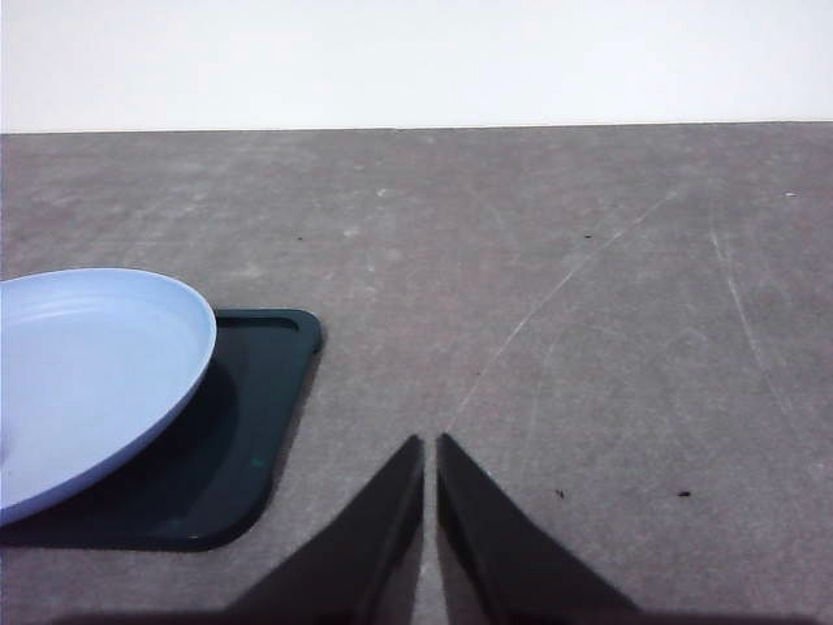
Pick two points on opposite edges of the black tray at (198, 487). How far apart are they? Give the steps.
True span ~ 15.4 cm
Edges: (106, 547), (321, 329)
Span in the image = sqrt((321 - 106)**2 + (547 - 329)**2) = 306 px
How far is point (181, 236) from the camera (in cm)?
47.9
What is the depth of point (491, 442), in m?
0.28
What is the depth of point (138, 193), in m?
0.56
